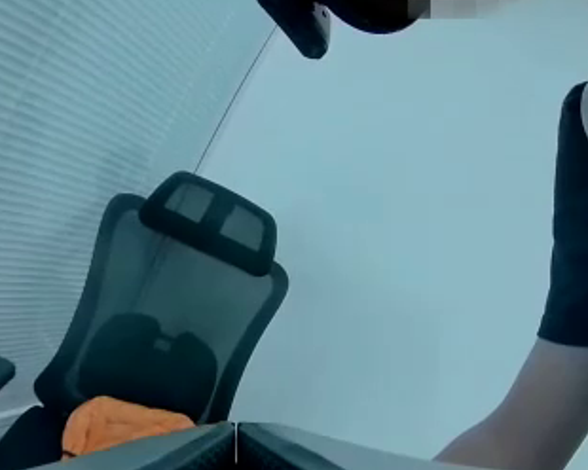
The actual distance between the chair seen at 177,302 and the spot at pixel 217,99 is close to 0.627 metres.
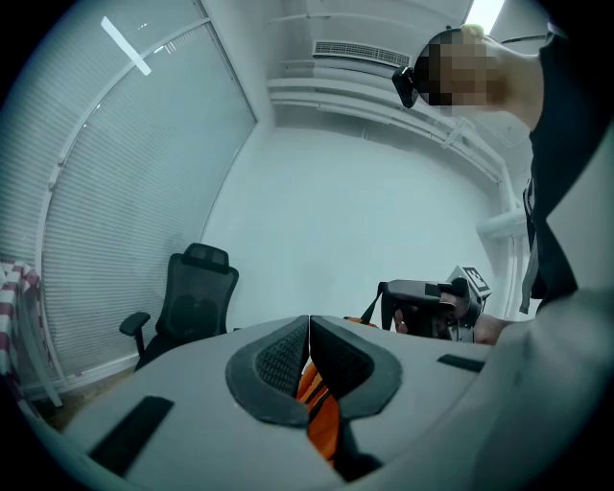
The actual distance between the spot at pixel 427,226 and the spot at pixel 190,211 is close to 2.137 metres.
